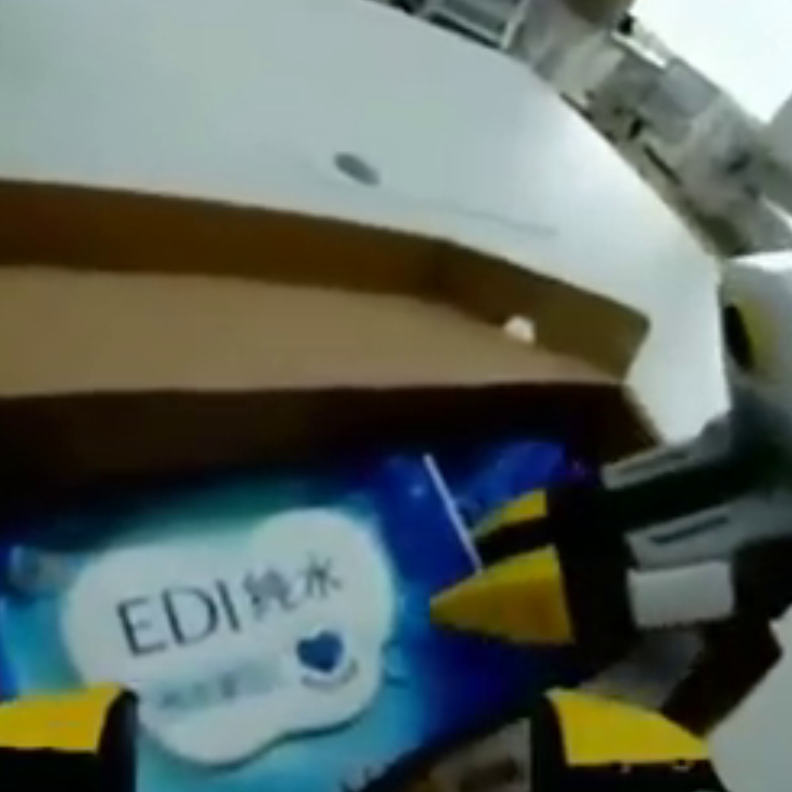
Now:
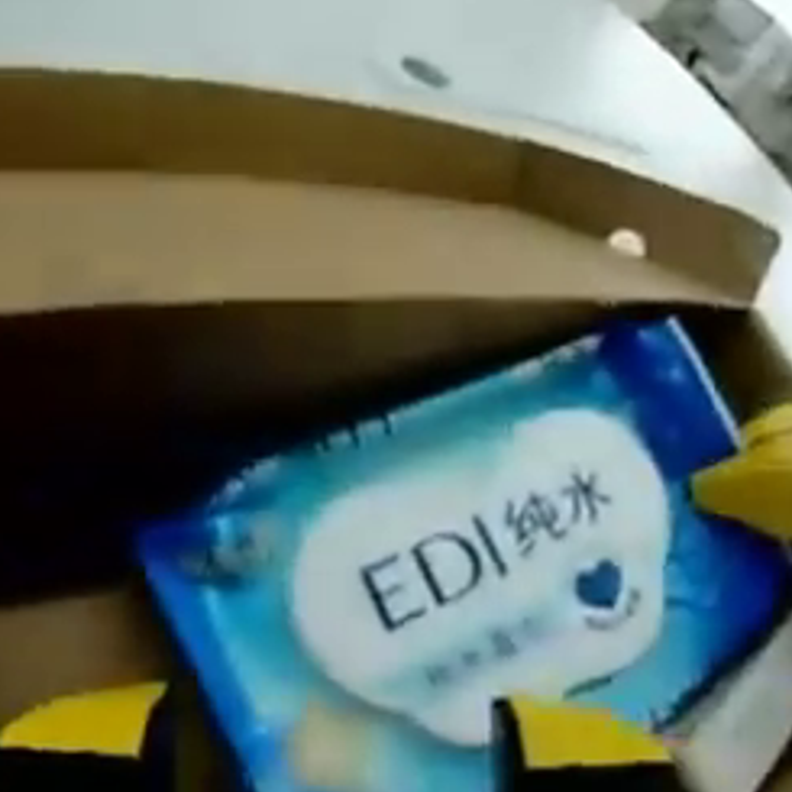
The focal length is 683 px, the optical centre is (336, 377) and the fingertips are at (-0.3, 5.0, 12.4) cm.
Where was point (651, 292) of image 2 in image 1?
[531, 374]
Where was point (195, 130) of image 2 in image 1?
[172, 236]
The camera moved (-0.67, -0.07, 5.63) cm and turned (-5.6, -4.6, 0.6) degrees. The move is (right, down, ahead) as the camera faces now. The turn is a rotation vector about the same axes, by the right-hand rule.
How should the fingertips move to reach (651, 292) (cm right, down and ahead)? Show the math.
In image 1: (531, 374)
Lens distortion: too large to triangulate
Depth by eye ≈ 21.4 cm
Right of the camera ≈ 10.7 cm
Down from the camera ≈ -2.9 cm
Offset = (right, down, depth) − fingertips = (10.7, -2.9, 21.4) − (-0.3, 5.0, 12.4) = (11.0, -7.9, 9.0) cm
If I closed now, would that point be between the fingertips? no
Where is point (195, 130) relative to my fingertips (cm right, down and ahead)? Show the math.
In image 1: (172, 236)
Lens distortion: too large to triangulate
Depth by eye ≈ 26.0 cm
Right of the camera ≈ -5.7 cm
Down from the camera ≈ -10.0 cm
Offset = (right, down, depth) − fingertips = (-5.7, -10.0, 26.0) − (-0.3, 5.0, 12.4) = (-5.4, -15.0, 13.6) cm
If I closed now, would that point be between the fingertips? no
